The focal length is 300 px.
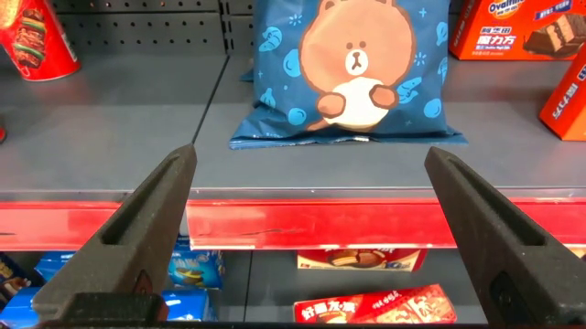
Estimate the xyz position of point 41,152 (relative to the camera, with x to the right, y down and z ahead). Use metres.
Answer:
(-0.230, -0.010, 0.272)

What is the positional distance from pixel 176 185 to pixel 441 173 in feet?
0.313

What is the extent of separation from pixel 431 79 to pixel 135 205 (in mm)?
248

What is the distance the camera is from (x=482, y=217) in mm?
87

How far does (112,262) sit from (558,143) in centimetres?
35.1

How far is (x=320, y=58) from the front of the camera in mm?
253

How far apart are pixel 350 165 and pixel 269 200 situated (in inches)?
2.91

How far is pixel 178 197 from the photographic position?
4.00 inches

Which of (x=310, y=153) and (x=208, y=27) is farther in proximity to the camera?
(x=208, y=27)

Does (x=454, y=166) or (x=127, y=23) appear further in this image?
(x=127, y=23)

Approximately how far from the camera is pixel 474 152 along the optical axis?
0.263 m

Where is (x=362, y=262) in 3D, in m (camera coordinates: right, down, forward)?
(0.140, 0.199, 0.597)

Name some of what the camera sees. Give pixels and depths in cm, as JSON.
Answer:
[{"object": "bear bag", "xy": [352, 74], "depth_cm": 26.3}]

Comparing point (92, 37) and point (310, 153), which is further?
point (92, 37)

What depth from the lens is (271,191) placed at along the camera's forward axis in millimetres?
233

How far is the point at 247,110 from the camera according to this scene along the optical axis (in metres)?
0.329

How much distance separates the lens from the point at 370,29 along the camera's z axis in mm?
252

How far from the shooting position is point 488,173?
0.791 ft
